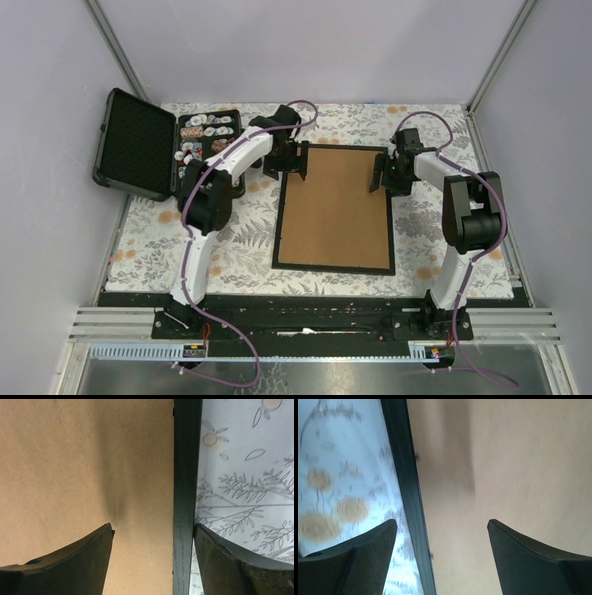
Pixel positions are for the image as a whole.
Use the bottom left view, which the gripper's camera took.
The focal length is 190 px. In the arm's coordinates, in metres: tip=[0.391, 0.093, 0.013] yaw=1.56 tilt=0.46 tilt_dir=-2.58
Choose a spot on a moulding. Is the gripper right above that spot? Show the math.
Moulding: at (185, 464)
Going straight down, the gripper lands at: (153, 525)
Error right in the image ≈ 0.022 m
Error up in the image ≈ 0.051 m
Image right, in the arm's axes = (cos(yaw), sin(yaw)) = (cos(1.56), sin(1.56)) = (0.011, 1.000)
Image up, in the arm's axes = (-sin(yaw), cos(yaw)) = (-1.000, 0.011)
Move = error right × image right + error up × image up = 0.022 × (0.011, 1.000) + 0.051 × (-1.000, 0.011) = (-0.051, 0.023) m
Target = tip + move = (0.391, 0.093) + (-0.051, 0.023) = (0.340, 0.116) m
Distance to move = √((-0.051)² + 0.023²) = 0.056 m
Lined up (within 0.02 m)? 0.056 ≥ 0.02, so no
